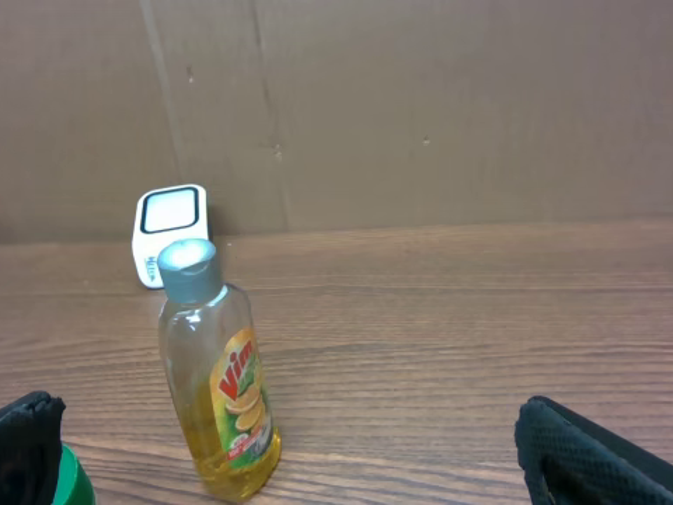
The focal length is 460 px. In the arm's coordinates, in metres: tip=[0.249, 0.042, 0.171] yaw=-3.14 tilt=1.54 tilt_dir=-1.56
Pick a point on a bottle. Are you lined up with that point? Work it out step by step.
Bottle: at (209, 345)
Going straight down, the gripper lands: below the image
Gap right in the image ≈ -0.060 m
Gap up in the image ≈ 0.123 m
Image right, in the arm's axes = (cos(yaw), sin(yaw)) = (cos(-3.14), sin(-3.14)) = (-1.000, -0.002)
Image up, in the arm's axes = (-sin(yaw), cos(yaw)) = (0.002, -1.000)
Move = gap right · image right + gap up · image up = -0.060 · (-1.000, -0.002) + 0.123 · (0.002, -1.000) = (0.060, -0.123) m
Target = tip + move = (0.249, 0.042) + (0.060, -0.123) = (0.309, -0.081) m
Length of the move = √(0.060² + (-0.123)²) = 0.137 m
Lined up (within 0.02 m)? 0.137 ≥ 0.02, so no
